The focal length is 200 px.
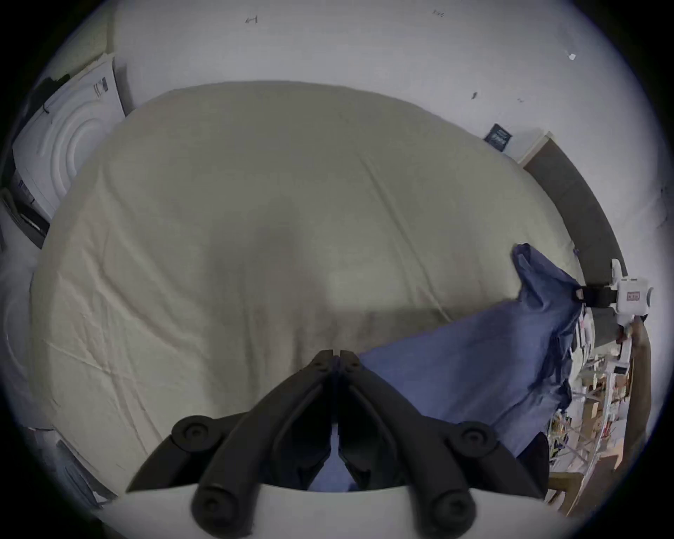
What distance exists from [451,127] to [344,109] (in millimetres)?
530

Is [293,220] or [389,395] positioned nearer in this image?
[389,395]

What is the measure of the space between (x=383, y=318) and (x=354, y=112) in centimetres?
50.1

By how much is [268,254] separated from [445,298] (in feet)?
0.75

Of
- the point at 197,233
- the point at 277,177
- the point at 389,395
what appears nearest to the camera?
the point at 389,395

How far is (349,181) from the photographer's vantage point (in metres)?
0.28

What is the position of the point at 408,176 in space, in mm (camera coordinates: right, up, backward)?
(129, 170, -321)

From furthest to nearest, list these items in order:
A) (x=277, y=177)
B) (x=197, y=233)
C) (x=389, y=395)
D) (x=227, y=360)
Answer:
(x=277, y=177) > (x=197, y=233) > (x=227, y=360) > (x=389, y=395)

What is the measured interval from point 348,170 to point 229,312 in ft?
0.86

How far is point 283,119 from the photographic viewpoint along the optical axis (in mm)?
328

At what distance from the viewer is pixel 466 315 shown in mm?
236

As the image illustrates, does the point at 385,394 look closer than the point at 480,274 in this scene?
Yes

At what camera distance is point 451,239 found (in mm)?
283

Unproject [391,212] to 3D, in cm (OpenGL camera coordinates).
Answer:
(7.8, 8.4, -27.2)

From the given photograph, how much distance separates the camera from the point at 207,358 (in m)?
0.15

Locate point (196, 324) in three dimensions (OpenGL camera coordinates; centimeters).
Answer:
(-14.1, -5.4, -16.3)

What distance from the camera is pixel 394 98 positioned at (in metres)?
0.59

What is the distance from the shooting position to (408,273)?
239mm

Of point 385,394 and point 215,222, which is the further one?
point 215,222

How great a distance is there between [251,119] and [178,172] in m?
0.20

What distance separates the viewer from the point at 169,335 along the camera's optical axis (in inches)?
5.93

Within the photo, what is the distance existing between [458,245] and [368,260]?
0.17 m

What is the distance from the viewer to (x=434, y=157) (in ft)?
1.28
